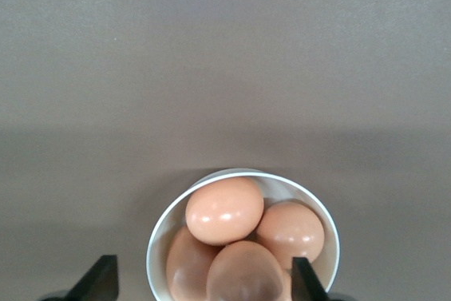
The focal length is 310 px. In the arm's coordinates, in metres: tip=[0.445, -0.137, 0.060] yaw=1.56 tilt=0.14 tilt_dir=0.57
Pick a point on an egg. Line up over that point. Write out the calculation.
Egg: pixel (224, 210)
Where the gripper would land: (206, 245)
Error right in the image ≈ 0.011 m
Error up in the image ≈ 0.022 m
Image right, in the arm's axes = (cos(yaw), sin(yaw)) = (cos(1.56), sin(1.56)) = (0.011, 1.000)
Image up, in the arm's axes = (-sin(yaw), cos(yaw)) = (-1.000, 0.011)
Move = error right × image right + error up × image up = 0.011 × (0.011, 1.000) + 0.022 × (-1.000, 0.011) = (-0.022, 0.011) m
Goal = tip + move = (0.445, -0.137) + (-0.022, 0.011) = (0.423, -0.126) m
Distance to move = √((-0.022)² + 0.011²) = 0.025 m
Lined up before moving (within 0.02 m)? 0.025 ≥ 0.02, so no
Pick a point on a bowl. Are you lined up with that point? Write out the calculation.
Bowl: pixel (278, 188)
Where the gripper would land: (206, 245)
Error right in the image ≈ 0.048 m
Error up in the image ≈ 0.026 m
Image right, in the arm's axes = (cos(yaw), sin(yaw)) = (cos(1.56), sin(1.56)) = (0.011, 1.000)
Image up, in the arm's axes = (-sin(yaw), cos(yaw)) = (-1.000, 0.011)
Move = error right × image right + error up × image up = 0.048 × (0.011, 1.000) + 0.026 × (-1.000, 0.011) = (-0.025, 0.048) m
Goal = tip + move = (0.445, -0.137) + (-0.025, 0.048) = (0.420, -0.089) m
Distance to move = √((-0.025)² + 0.048²) = 0.054 m
Lined up (within 0.02 m)? 0.054 ≥ 0.02, so no
